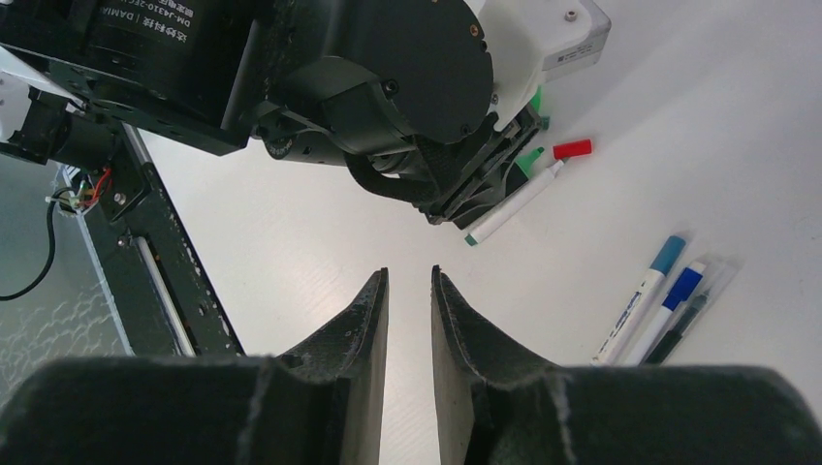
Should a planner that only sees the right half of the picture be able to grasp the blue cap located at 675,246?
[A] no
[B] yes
[B]
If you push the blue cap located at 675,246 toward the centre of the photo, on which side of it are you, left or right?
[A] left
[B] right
[B]
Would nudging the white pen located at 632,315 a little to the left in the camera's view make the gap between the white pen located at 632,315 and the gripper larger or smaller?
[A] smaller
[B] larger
[A]
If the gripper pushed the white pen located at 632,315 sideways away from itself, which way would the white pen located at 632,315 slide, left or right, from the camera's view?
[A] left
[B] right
[B]
